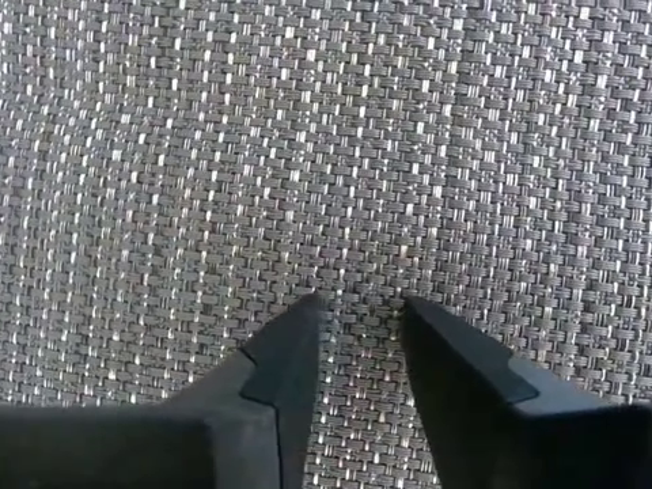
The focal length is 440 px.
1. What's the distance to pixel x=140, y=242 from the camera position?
11.6 cm.
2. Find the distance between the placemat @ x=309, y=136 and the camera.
11.3 cm.
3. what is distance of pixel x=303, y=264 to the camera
11.2 cm.
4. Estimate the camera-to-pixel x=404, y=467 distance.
10.7 cm.
